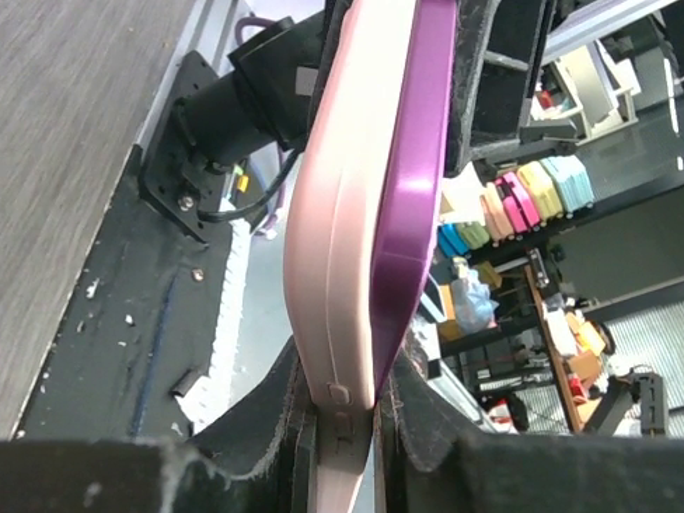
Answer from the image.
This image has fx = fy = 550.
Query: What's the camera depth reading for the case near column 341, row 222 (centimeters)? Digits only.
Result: 7.2
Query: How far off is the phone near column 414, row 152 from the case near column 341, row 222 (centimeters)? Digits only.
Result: 1.7
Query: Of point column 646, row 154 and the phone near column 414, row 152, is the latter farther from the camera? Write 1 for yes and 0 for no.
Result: 0
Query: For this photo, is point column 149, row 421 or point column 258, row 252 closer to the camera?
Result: point column 149, row 421
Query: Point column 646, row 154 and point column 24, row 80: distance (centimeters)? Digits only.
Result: 489.7
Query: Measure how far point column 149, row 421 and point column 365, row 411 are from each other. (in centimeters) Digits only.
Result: 25.3
